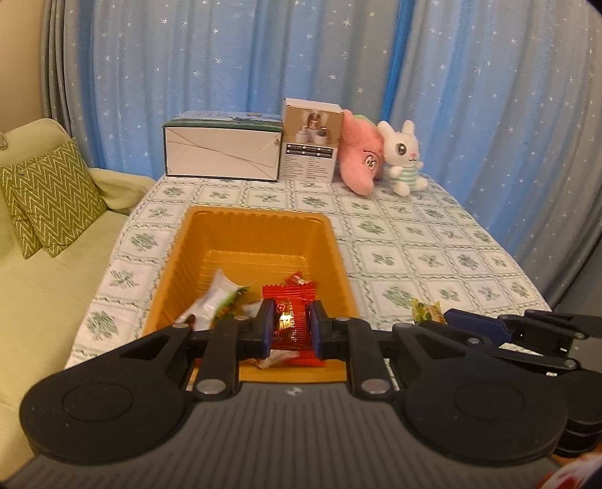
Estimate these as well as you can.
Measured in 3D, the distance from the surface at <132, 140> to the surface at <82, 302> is 29 inches.
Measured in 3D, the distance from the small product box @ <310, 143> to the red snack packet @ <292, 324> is 22 inches.
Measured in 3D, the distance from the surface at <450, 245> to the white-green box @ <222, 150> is 21 inches.
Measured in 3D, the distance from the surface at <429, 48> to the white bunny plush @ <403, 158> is 16 inches.
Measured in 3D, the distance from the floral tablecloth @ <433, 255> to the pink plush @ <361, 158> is 12 inches.
